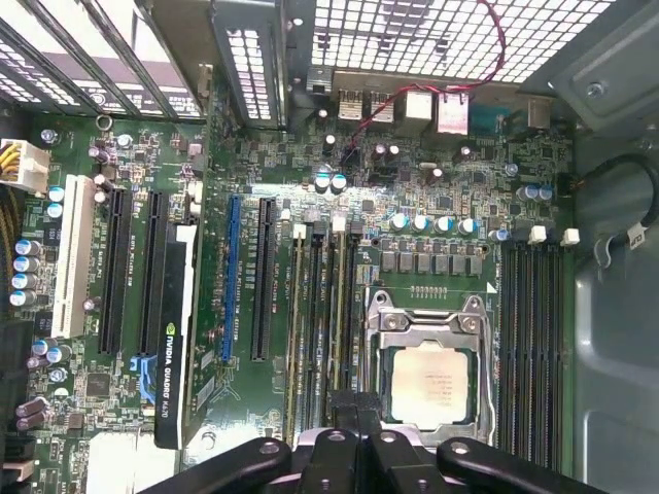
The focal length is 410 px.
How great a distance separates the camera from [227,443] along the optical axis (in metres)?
0.225

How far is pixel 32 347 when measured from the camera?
0.704 ft

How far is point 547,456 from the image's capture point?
0.235m

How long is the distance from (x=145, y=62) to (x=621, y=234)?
0.250 m

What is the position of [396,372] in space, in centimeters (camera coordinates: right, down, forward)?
(3.9, 6.7, 22.8)

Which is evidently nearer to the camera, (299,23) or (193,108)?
(299,23)

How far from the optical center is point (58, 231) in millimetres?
222

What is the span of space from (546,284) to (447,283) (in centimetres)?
6.1

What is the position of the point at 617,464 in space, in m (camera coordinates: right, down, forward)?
(0.151, 0.111, 0.211)

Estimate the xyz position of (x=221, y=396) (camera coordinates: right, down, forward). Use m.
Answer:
(-0.059, 0.080, 0.227)

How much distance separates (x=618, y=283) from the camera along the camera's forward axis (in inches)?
8.64

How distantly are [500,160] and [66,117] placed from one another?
25.7 cm

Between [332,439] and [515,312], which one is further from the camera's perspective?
[515,312]

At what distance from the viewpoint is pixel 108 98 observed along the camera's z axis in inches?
8.32

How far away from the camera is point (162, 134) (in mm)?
235

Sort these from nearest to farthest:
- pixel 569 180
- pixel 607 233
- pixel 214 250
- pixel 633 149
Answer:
pixel 214 250
pixel 633 149
pixel 607 233
pixel 569 180

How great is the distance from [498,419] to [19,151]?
0.974 feet

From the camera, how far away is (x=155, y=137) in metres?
0.234

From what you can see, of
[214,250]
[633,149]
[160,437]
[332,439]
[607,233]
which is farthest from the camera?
[607,233]

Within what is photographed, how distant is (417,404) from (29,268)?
0.736ft

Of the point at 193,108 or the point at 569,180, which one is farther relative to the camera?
the point at 569,180

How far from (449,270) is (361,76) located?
119mm

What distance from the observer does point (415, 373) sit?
228mm
